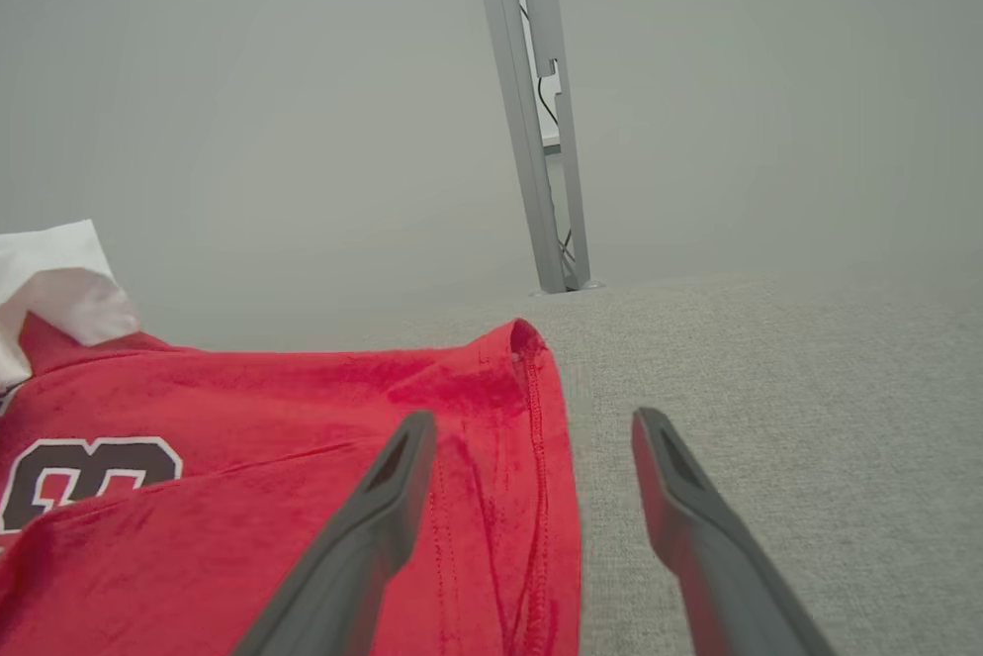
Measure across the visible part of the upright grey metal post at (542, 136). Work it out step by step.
Actual size ~ 7.4 cm
Edges: (512, 141), (574, 132)
Apparent size = sqrt((574 - 512)**2 + (141 - 132)**2) = 63 px
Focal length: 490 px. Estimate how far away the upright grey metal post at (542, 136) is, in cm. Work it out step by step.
Distance = focal length * actual size / apparent size = 490 * 7.4 / 63 = 57.6 cm
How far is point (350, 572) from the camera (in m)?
0.068
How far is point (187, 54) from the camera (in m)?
0.531
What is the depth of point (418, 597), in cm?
15.5
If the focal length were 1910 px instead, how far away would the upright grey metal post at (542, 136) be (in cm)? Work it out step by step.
Distance = focal length * actual size / apparent size = 1910 * 7.4 / 63 = 224.3 cm
